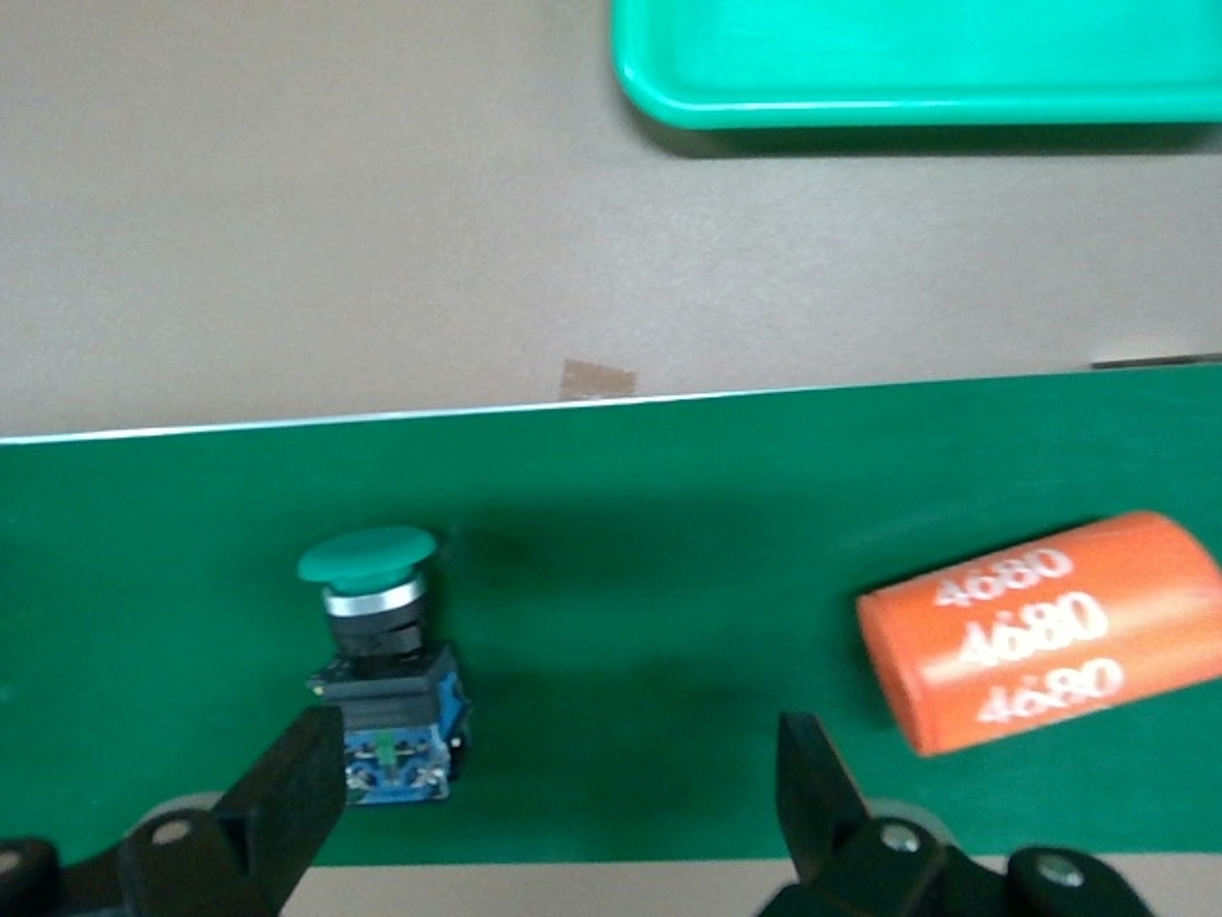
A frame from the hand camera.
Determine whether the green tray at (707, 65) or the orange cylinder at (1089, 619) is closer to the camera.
The orange cylinder
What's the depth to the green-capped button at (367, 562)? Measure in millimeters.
Approx. 211mm
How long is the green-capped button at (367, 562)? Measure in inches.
Approx. 1.6in
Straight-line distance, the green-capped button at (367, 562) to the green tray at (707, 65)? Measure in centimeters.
Approx. 21.7cm
